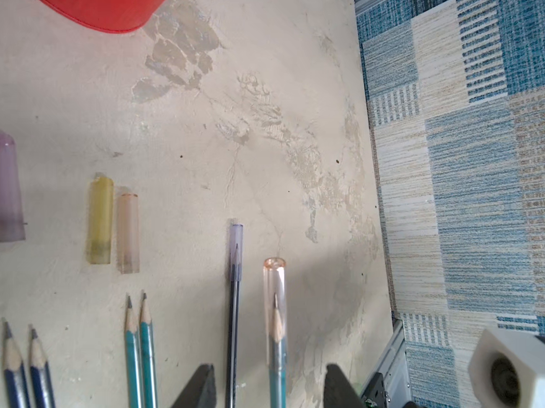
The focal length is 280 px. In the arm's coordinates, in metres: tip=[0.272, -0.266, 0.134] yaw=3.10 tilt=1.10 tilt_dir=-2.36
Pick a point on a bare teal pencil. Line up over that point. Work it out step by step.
Bare teal pencil: pixel (133, 352)
Going straight down, the gripper lands at: (111, 343)
Gap right in the image ≈ 0.013 m
Gap up in the image ≈ -0.006 m
Image right, in the arm's axes = (cos(yaw), sin(yaw)) = (cos(3.10), sin(3.10)) = (-0.999, 0.042)
Image up, in the arm's axes = (-sin(yaw), cos(yaw)) = (-0.042, -0.999)
Move = gap right · image right + gap up · image up = 0.013 · (-0.999, 0.042) + (-0.006) · (-0.042, -0.999) = (-0.013, 0.007) m
Goal = tip + move = (0.272, -0.266) + (-0.013, 0.007) = (0.259, -0.259) m
Length of the move = √((-0.013)² + 0.007²) = 0.015 m
Lined up to begin with (within 0.02 m)? 0.015 < 0.02, so yes
